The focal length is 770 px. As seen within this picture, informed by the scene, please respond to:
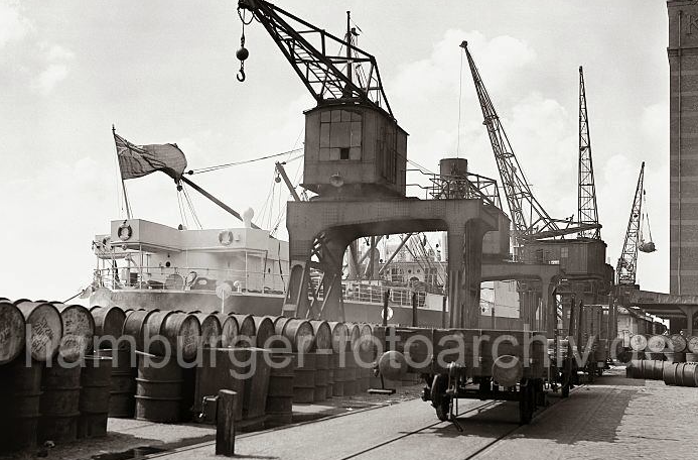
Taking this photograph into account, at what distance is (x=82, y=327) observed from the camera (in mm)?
11789

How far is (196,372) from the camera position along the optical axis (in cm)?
1383

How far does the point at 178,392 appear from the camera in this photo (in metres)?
13.8

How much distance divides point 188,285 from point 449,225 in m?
17.8

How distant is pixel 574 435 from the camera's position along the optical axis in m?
13.6

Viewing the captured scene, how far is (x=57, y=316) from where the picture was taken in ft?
36.1

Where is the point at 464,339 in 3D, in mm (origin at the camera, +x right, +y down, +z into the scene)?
(2067, 1951, 13783)

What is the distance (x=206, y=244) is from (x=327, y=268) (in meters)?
16.3

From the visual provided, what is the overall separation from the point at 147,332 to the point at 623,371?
33667 millimetres

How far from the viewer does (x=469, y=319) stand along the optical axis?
29.2 m

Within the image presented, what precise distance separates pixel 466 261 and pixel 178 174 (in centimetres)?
2562

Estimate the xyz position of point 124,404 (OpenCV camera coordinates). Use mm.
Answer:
(-4119, 3185, 14050)

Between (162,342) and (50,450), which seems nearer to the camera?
(50,450)

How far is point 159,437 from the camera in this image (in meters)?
12.2

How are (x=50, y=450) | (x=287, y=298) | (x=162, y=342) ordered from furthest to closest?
1. (x=287, y=298)
2. (x=162, y=342)
3. (x=50, y=450)

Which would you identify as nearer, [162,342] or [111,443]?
[111,443]

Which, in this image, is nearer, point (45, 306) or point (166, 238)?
point (45, 306)

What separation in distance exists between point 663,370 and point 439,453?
2312 cm

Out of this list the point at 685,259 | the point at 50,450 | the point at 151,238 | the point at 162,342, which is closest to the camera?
the point at 50,450

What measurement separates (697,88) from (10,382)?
75.9 meters

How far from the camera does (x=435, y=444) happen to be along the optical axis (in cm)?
1200

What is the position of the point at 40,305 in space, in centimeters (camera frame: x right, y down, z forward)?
(-435, 106, 1081)

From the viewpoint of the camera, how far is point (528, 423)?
14.9m
